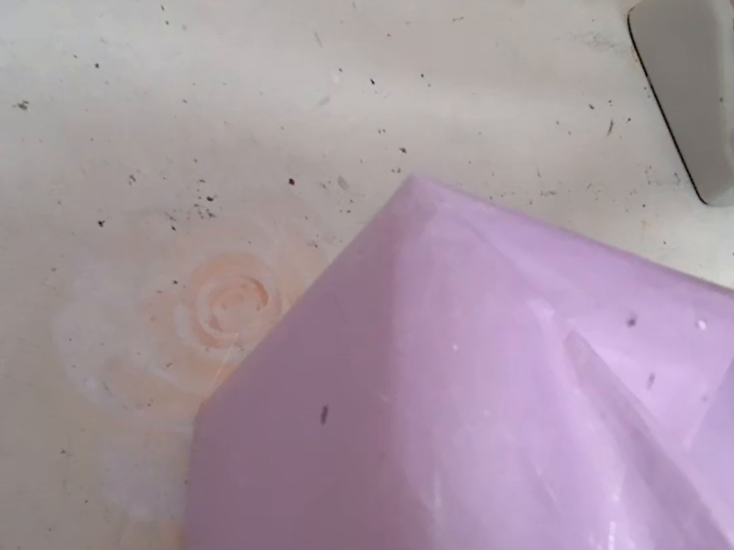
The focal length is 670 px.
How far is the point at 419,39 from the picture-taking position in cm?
30.2

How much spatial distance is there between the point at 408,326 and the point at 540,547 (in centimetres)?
3.2

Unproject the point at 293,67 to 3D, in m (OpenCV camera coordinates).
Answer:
(-0.025, -0.072, 0.265)

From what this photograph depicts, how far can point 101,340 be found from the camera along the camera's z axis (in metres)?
0.20

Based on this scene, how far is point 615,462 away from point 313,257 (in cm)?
16.2

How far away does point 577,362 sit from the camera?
93mm

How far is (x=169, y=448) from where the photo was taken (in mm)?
198

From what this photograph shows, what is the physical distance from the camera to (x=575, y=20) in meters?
0.36

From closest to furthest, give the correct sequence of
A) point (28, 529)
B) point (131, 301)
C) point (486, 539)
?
point (486, 539) → point (28, 529) → point (131, 301)

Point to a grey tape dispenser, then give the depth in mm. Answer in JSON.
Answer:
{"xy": [698, 82], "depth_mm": 348}

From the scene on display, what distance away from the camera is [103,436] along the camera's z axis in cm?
19.2

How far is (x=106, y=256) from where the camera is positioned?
0.21 metres

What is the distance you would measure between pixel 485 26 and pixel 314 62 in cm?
9.9

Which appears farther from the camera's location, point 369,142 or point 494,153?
point 494,153

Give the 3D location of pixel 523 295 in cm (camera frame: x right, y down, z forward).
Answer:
(2.3, 0.3, 9.5)

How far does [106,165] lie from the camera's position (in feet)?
0.72

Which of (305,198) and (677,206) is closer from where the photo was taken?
(305,198)

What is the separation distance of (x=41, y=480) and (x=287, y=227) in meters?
0.10
